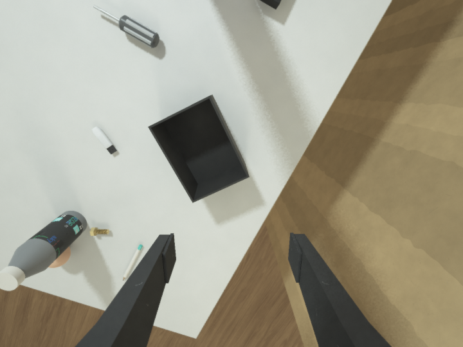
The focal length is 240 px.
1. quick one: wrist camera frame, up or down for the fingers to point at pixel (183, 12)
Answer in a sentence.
To point right at pixel (183, 12), the image-frame shift for the gripper is up.
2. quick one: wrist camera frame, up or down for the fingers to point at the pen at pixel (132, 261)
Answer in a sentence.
To point right at the pen at pixel (132, 261), the image-frame shift for the gripper is down.
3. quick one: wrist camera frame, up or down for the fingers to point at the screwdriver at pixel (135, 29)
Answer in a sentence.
To point right at the screwdriver at pixel (135, 29), the image-frame shift for the gripper is up.
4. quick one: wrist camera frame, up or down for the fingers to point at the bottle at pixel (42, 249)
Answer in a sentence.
To point right at the bottle at pixel (42, 249), the image-frame shift for the gripper is down.
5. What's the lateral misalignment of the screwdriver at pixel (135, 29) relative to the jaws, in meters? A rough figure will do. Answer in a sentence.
To line the gripper up with the screwdriver at pixel (135, 29), it needs to move 0.14 metres left.
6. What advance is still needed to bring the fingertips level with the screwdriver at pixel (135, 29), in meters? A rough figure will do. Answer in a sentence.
Moving straight along its axis, the tool tip reaches the level of the screwdriver at pixel (135, 29) after 0.28 metres.
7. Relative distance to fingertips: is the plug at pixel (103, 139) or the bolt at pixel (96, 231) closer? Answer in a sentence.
Of the plug at pixel (103, 139) and the bolt at pixel (96, 231), the one closer to the gripper's fingertips is the plug.
